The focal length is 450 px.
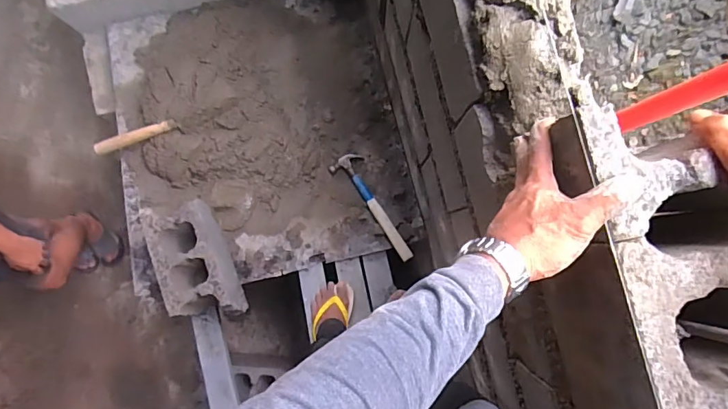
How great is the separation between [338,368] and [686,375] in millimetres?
284

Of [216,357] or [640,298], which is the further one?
[216,357]

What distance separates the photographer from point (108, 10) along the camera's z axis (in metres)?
1.694

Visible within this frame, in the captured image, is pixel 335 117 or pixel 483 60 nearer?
pixel 483 60

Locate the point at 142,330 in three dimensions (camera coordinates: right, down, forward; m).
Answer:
(-1.107, 0.632, 2.277)

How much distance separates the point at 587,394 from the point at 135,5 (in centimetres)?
190.0

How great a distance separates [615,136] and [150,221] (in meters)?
1.194

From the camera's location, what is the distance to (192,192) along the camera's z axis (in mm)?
1502

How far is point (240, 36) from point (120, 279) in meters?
1.457

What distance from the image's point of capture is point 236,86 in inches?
59.89

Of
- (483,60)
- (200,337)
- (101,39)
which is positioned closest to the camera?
(483,60)

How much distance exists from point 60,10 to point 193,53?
0.501 m

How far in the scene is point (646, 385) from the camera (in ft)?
1.199

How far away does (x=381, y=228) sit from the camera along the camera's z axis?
140.6 centimetres

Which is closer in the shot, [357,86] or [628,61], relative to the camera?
[357,86]

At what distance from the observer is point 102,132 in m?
2.318

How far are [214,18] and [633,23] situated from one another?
6.901 ft

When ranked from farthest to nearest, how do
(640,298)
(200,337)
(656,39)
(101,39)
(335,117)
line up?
(656,39), (101,39), (335,117), (200,337), (640,298)

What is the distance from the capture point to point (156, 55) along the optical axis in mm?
1598

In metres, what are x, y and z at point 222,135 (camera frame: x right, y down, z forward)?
(-0.454, -0.221, 1.456)

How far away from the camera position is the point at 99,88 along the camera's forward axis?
1.675m

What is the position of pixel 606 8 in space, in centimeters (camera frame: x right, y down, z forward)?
(128.6, -103.9, 236.5)

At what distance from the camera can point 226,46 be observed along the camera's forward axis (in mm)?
1625
